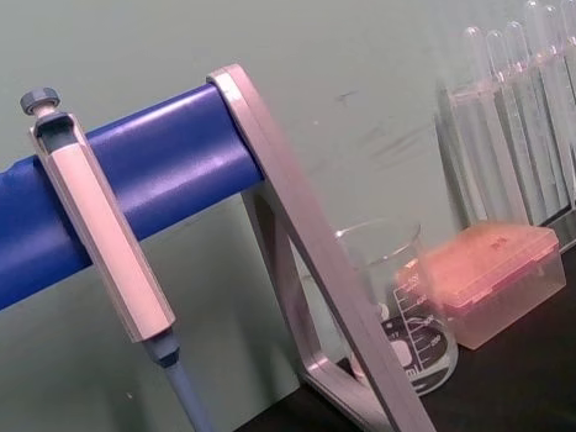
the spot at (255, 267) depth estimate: 0.53 m
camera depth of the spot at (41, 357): 0.45 m
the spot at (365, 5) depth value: 0.56 m
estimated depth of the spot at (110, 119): 0.46 m
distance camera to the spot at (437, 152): 0.62 m
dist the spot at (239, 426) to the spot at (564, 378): 0.32 m
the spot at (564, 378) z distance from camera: 0.44 m
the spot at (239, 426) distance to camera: 0.53 m
